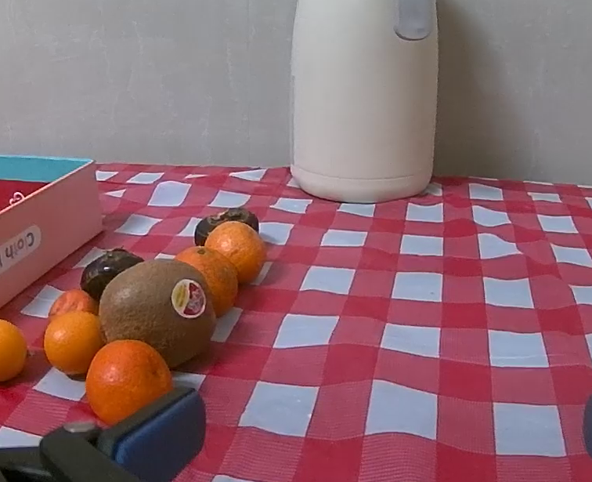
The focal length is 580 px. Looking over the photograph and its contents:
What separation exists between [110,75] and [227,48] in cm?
15.0

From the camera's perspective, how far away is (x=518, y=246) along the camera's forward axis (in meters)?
0.399

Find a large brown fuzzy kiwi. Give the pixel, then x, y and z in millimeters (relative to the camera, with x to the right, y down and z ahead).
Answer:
(157,312), at (-63, 32, 259)

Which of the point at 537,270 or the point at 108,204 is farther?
the point at 108,204

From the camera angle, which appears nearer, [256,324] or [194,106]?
[256,324]

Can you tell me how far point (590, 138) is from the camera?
550 mm

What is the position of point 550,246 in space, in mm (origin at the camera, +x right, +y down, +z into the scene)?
(185, 4, 398)

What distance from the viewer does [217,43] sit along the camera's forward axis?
60.4 cm

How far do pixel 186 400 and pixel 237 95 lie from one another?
53.4 cm

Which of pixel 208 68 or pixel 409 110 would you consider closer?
pixel 409 110

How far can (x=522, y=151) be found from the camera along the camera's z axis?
1.880 feet

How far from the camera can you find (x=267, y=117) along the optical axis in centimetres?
62.3

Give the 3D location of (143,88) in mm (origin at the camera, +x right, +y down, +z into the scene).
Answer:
(-179, -173, 641)

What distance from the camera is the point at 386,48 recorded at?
0.436 meters

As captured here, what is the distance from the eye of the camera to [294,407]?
25.2cm

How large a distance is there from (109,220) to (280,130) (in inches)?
9.09

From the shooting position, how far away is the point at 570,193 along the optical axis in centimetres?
50.7

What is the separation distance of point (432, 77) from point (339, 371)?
29.1 cm
